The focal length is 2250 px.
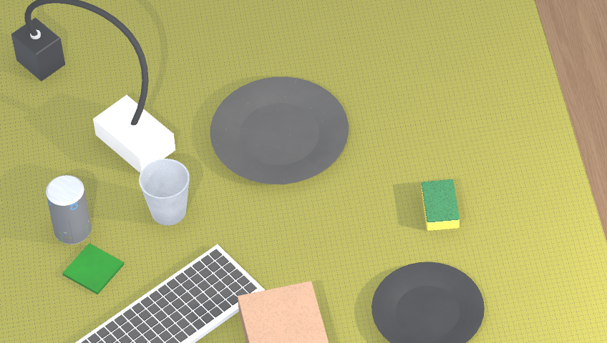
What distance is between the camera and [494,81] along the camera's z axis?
4159 millimetres

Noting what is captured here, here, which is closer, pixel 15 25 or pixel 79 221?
pixel 79 221

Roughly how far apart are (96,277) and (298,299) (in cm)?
36.5

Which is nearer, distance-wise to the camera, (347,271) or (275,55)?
(347,271)

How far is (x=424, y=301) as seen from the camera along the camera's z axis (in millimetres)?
3858

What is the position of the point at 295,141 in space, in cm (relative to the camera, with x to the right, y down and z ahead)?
(-1.4, -5.4, 408.3)

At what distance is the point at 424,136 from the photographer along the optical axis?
4.086 metres

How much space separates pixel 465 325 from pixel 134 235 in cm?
61.2

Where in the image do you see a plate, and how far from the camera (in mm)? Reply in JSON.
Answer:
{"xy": [427, 305], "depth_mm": 3852}

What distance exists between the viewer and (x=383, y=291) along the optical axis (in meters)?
3.861

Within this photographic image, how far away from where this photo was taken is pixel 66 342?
3.836 meters

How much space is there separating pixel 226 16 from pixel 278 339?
786mm

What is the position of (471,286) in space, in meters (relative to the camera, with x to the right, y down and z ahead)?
(0.288, 0.197, 3.860)

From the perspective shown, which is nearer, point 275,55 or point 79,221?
point 79,221

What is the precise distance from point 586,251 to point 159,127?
796 mm

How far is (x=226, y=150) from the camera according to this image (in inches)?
160.07

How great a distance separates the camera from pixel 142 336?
381.8 cm

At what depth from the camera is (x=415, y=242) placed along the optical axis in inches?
155.11
